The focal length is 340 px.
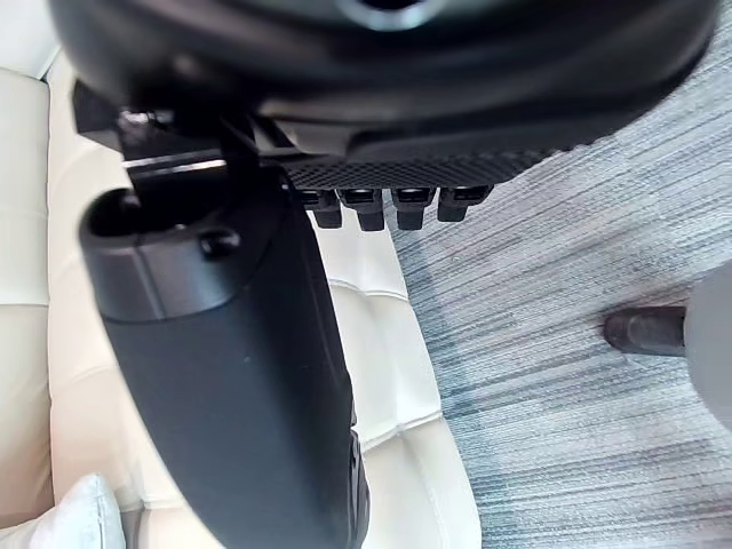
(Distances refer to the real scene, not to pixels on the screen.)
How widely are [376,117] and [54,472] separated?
0.71 metres

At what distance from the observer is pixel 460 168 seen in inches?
2.83

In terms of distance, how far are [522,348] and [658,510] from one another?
30.2 centimetres

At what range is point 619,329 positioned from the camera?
549 mm

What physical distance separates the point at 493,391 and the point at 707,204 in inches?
17.72

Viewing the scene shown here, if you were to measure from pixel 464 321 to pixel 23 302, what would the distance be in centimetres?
84.3

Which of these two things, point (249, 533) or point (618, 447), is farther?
point (618, 447)

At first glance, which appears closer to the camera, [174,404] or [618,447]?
[174,404]

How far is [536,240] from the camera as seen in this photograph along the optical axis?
25.00 inches

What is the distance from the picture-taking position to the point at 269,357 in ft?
0.17

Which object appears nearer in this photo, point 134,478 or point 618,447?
point 134,478

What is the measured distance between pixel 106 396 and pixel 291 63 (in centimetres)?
55.0

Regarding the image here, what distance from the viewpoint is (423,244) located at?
0.76 metres

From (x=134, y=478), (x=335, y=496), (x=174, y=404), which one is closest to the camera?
(x=174, y=404)

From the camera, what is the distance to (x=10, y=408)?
0.55 m

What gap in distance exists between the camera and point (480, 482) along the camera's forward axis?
2.122 feet

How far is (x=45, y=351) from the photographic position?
24.44 inches

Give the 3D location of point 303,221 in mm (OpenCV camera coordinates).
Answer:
(-14, -11, 68)

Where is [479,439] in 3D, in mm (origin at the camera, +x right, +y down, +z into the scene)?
(202, 308, 660)

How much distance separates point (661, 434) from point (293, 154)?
696 mm

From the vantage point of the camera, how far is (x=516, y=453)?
62.7cm

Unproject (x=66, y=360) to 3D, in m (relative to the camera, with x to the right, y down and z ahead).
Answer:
(-0.462, 0.123, 0.513)

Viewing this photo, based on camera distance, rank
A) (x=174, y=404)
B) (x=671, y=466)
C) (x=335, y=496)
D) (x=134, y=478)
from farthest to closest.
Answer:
1. (x=671, y=466)
2. (x=134, y=478)
3. (x=335, y=496)
4. (x=174, y=404)
